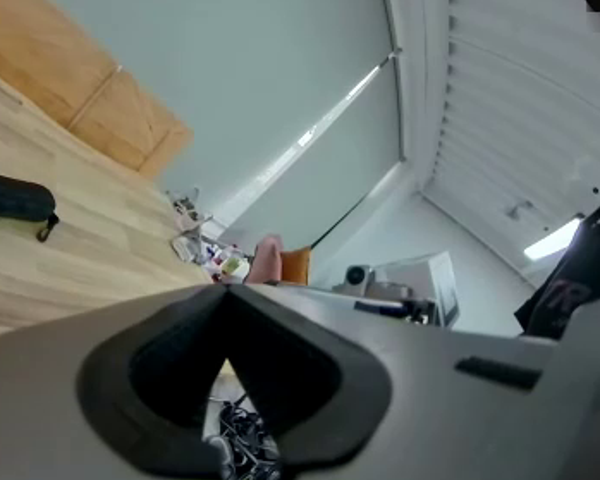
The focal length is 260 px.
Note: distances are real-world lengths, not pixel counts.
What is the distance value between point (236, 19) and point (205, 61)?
23.3cm

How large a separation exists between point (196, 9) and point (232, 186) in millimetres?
1068

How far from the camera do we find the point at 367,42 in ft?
4.74

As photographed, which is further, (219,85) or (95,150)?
(219,85)

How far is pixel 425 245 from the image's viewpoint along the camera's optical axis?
3.80m

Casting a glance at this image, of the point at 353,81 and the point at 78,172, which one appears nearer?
the point at 78,172

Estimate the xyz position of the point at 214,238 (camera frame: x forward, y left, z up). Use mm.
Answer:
(1867, 622, -5)

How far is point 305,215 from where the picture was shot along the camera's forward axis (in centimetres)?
257.4

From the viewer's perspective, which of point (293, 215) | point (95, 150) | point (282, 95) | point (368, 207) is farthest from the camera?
point (368, 207)

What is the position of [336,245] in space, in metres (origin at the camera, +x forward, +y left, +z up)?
(3.311, -0.436, -0.066)

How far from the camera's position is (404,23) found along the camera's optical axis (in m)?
1.43

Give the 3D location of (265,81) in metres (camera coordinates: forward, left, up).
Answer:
(1.155, 0.142, 0.800)

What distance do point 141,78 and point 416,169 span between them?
140.81 inches

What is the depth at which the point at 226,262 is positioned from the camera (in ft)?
5.79

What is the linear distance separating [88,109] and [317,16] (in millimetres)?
1227

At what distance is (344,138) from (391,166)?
4.711ft

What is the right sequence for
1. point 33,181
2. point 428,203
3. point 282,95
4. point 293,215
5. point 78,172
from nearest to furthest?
point 33,181
point 78,172
point 282,95
point 293,215
point 428,203

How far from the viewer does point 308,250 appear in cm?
156.6

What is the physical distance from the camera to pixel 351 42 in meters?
1.35

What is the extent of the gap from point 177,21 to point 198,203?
3.441 ft

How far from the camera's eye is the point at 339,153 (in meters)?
2.18

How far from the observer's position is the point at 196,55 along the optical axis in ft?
2.68
